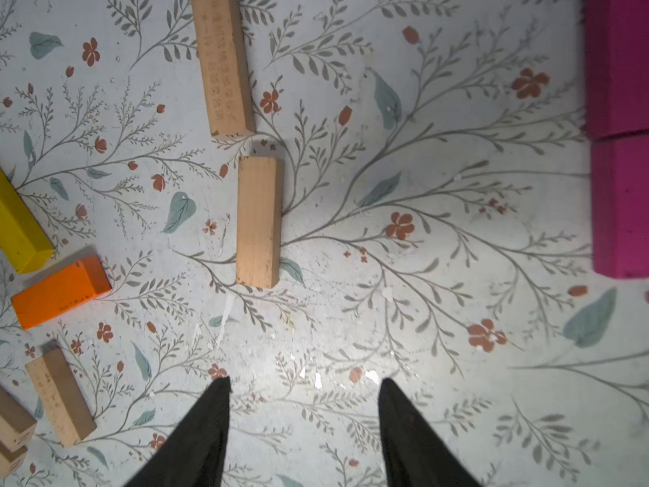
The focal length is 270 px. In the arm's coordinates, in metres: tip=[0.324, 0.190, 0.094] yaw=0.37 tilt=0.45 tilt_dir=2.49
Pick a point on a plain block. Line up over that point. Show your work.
Plain block: pixel (258, 220)
Where the gripper would land: (339, 312)
Error right in the picture ≈ -0.048 m
Error up in the picture ≈ 0.055 m
Picture right, in the arm's axes = (cos(yaw), sin(yaw)) = (cos(0.37), sin(0.37)) = (0.932, 0.362)
Picture up, in the arm's axes = (-sin(yaw), cos(yaw)) = (-0.362, 0.932)
Move = error right · picture right + error up · picture up = -0.048 · (0.932, 0.362) + 0.055 · (-0.362, 0.932) = (-0.065, 0.034) m
New position = tip + move = (0.324, 0.190) + (-0.065, 0.034) = (0.259, 0.224) m
Distance to move = √((-0.065)² + 0.034²) = 0.073 m
Lined up before moving (within 0.02 m)? 0.073 ≥ 0.02, so no
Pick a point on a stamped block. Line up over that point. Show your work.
Stamped block: pixel (223, 67)
Where the gripper would land: (339, 312)
Error right in the picture ≈ -0.068 m
Error up in the picture ≈ 0.139 m
Picture right, in the arm's axes = (cos(yaw), sin(yaw)) = (cos(0.37), sin(0.37)) = (0.932, 0.362)
Picture up, in the arm's axes = (-sin(yaw), cos(yaw)) = (-0.362, 0.932)
Move = error right · picture right + error up · picture up = -0.068 · (0.932, 0.362) + 0.139 · (-0.362, 0.932) = (-0.114, 0.105) m
New position = tip + move = (0.324, 0.190) + (-0.114, 0.105) = (0.210, 0.295) m
Distance to move = √((-0.114)² + 0.105²) = 0.155 m
Lined up before moving (within 0.02 m)? 0.155 ≥ 0.02, so no
